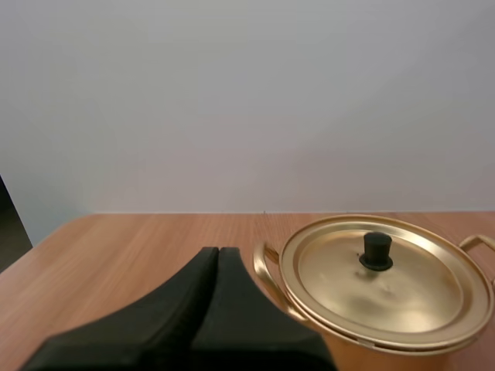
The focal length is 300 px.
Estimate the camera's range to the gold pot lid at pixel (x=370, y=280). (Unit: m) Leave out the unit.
0.24
